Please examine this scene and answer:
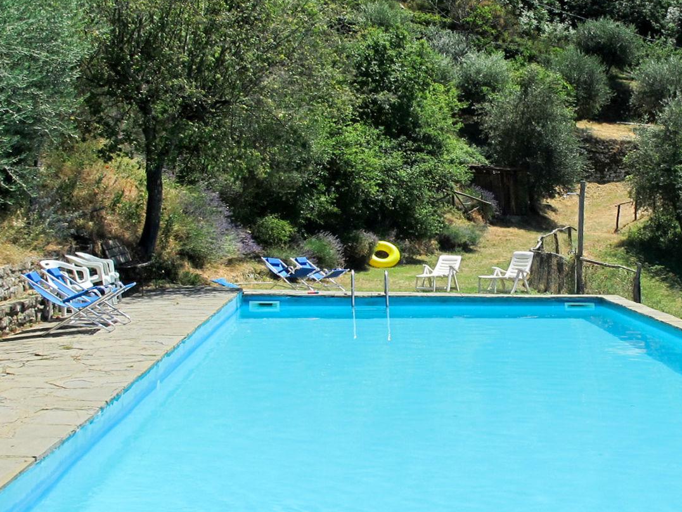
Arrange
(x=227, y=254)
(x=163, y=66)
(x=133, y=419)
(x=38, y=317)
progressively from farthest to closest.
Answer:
(x=227, y=254) > (x=163, y=66) > (x=38, y=317) > (x=133, y=419)

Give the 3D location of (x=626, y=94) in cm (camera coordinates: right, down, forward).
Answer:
(1202, -680, 3685)

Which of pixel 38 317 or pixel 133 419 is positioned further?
pixel 38 317

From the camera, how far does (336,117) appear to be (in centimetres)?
2117

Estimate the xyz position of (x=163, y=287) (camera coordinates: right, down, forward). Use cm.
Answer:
(-288, 54, 1515)

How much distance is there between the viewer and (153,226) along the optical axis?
15.6m

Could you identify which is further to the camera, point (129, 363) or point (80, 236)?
point (80, 236)

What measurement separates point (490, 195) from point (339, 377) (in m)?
17.3

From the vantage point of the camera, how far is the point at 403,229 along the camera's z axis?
21.8m

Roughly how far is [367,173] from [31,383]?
44.4ft

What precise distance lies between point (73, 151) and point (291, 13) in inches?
172

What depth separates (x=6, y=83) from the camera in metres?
9.81

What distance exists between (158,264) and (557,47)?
2737cm

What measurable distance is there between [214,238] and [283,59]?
3887mm

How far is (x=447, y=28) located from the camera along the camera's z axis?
124 ft

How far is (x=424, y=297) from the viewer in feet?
49.8

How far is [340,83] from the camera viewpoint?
2084cm

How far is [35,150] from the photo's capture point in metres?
12.4

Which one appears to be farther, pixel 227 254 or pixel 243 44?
pixel 227 254

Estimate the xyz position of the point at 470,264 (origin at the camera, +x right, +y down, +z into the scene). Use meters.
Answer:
(3.16, 0.20, 21.48)

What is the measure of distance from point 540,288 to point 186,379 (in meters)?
9.22

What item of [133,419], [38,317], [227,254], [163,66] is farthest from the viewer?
[227,254]

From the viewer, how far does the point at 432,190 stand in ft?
72.8
